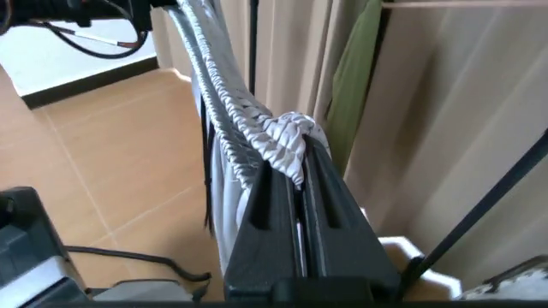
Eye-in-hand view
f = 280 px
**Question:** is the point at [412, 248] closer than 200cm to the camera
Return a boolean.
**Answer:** true

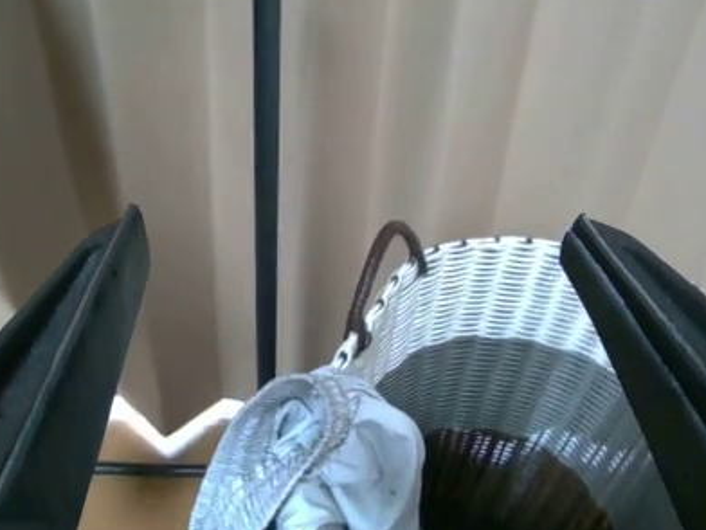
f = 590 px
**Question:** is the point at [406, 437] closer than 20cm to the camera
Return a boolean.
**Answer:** false

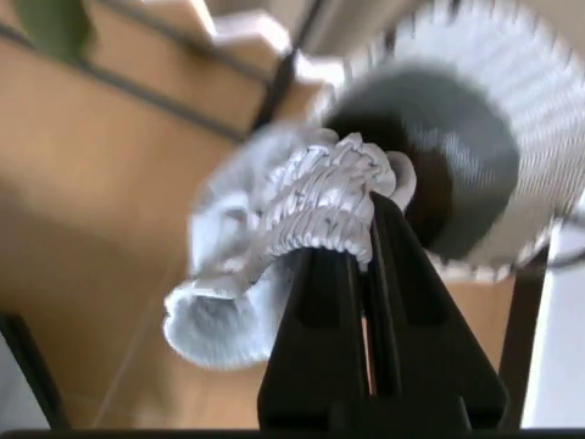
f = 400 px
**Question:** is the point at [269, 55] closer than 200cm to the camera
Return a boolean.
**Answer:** true

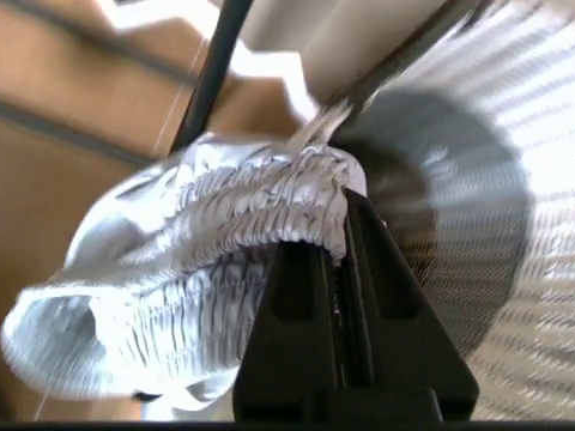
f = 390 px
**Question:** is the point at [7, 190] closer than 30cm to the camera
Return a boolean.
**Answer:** false

